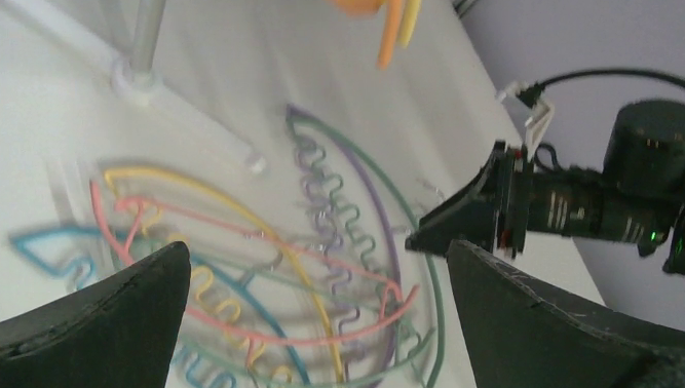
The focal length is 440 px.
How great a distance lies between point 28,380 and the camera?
0.214 ft

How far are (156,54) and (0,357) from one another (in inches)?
23.14

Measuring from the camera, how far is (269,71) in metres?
0.652

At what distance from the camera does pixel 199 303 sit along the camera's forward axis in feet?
1.591

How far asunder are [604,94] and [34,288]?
0.906 metres

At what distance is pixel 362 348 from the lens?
0.561m

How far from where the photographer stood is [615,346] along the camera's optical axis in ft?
0.217

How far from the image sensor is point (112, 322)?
9.1 centimetres

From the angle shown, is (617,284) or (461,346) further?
(617,284)

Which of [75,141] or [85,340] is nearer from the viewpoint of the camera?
[85,340]

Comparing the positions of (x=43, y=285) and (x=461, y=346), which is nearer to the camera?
(x=43, y=285)

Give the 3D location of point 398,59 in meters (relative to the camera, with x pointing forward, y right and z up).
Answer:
(0.802, 0.101, 0.244)

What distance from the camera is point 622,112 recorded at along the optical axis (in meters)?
0.333

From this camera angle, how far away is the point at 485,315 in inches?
4.64

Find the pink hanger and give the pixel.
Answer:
(308, 343)

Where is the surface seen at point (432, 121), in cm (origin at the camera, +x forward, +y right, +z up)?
(78.4, 15.8, 12.7)

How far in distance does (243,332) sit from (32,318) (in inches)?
17.16

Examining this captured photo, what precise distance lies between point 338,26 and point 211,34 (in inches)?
9.15
